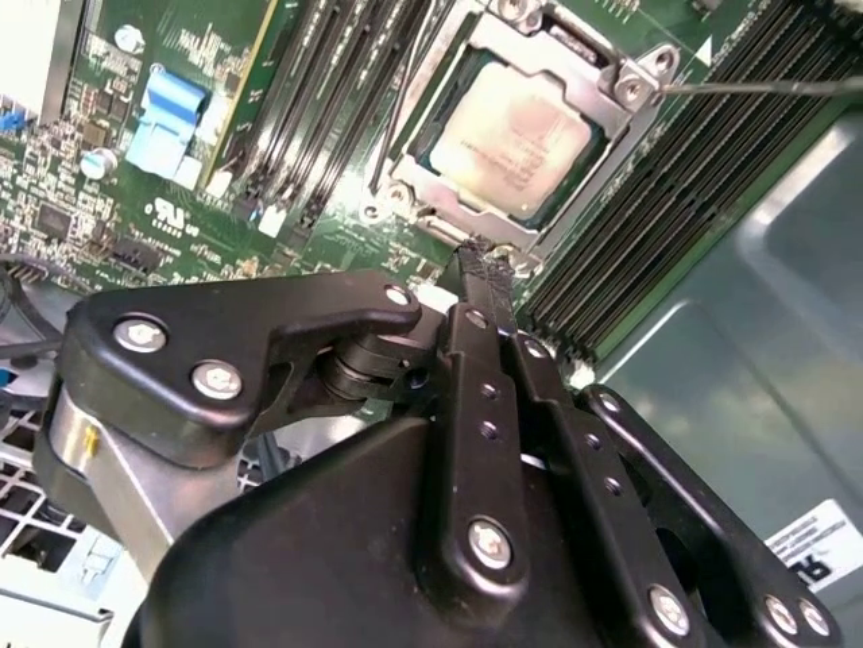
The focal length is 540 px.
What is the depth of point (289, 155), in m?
0.184
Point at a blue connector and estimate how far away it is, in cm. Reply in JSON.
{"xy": [169, 114], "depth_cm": 17.7}
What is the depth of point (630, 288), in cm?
21.2
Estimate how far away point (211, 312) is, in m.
0.081
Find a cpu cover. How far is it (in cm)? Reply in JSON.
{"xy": [580, 61], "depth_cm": 16.4}
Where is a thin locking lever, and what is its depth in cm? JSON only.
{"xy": [755, 88], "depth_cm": 13.3}
